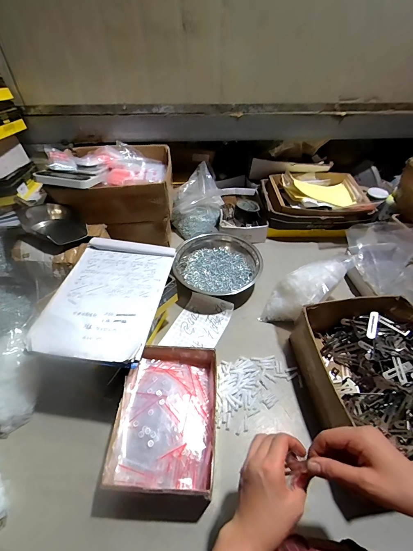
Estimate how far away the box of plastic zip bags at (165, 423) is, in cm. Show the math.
Endpoints: (159, 346), (159, 493)
Real size ≈ 28.5 cm
Apparent size = 493 − 346 = 147 px
Focal length ≈ 280 px
Depth = focal length × real size ÷ apparent size = 280 × 28.5 ÷ 147 = 54.3 cm
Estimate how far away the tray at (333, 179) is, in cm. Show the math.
Endpoints: (266, 202), (377, 204)
Real size ≈ 38.5 cm
Apparent size = √((377 − 266)² + (204 − 202)²) = 111 px
Depth = focal length × real size ÷ apparent size = 280 × 38.5 ÷ 111 = 97.1 cm
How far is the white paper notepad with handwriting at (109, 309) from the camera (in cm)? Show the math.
Endpoints: (119, 241), (79, 359)
Real size ≈ 26.2 cm
Apparent size = √((119 − 79)² + (359 − 241)²) = 125 px
Depth = focal length × real size ÷ apparent size = 280 × 26.2 ÷ 125 = 58.7 cm
